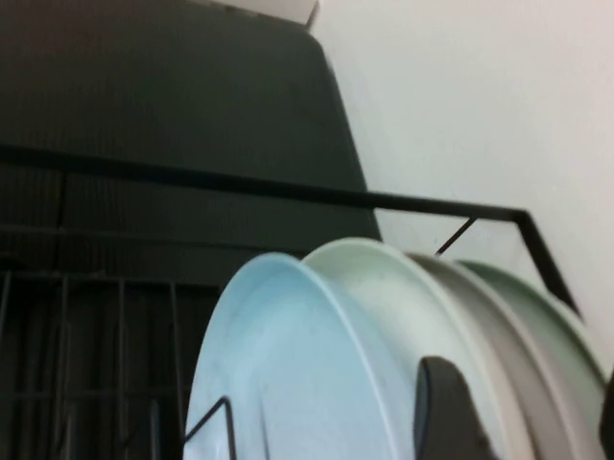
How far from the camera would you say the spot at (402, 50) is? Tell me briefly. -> The spot at (402, 50) sits 20.7 inches from the camera.
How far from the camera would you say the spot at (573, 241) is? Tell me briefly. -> The spot at (573, 241) sits 13.9 inches from the camera.
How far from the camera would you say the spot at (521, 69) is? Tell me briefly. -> The spot at (521, 69) sits 15.6 inches from the camera.
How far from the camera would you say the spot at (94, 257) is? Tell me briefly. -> The spot at (94, 257) sits 14.2 inches from the camera.
